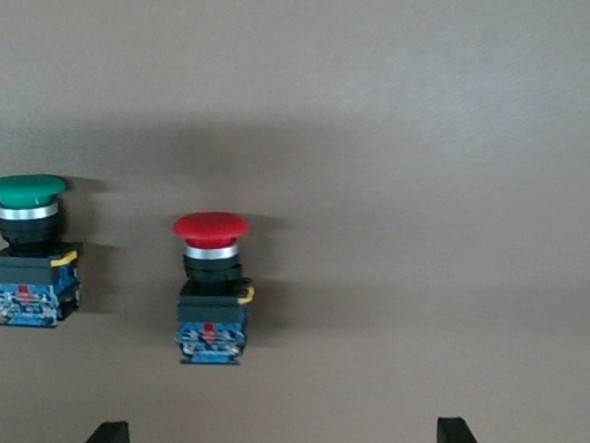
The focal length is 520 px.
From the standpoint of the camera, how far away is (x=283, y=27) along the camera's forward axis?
0.899 ft

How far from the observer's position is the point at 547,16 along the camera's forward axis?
26.4cm

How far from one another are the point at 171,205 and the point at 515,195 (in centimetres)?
19.2

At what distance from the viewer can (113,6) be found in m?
0.277

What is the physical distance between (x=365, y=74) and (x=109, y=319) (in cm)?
20.5

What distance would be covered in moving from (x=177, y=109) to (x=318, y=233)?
103mm

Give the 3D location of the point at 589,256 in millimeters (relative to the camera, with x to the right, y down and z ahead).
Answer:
(168, 20, 288)

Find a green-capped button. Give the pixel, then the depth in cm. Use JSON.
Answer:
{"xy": [26, 251], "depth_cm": 28.1}

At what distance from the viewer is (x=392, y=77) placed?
276 mm

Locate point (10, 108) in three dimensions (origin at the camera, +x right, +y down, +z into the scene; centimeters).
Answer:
(-15.5, -6.2, 29.1)

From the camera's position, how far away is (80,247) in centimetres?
30.4

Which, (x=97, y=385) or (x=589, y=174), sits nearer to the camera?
(x=589, y=174)

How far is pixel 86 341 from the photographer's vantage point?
0.318 meters

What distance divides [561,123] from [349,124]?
114 mm

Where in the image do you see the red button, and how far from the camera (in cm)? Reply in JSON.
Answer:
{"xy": [212, 284], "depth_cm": 27.9}

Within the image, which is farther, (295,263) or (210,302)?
(295,263)

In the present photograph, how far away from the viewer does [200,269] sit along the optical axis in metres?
0.273

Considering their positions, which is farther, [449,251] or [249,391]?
[249,391]

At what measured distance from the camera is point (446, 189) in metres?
0.286
